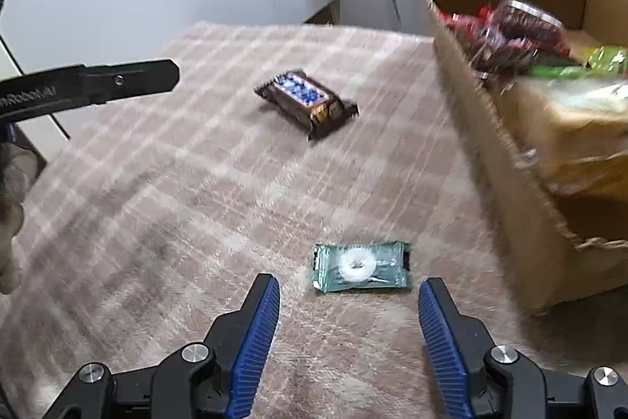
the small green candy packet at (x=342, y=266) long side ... 46 mm
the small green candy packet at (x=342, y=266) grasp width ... 22 mm
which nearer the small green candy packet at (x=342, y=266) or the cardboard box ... The cardboard box
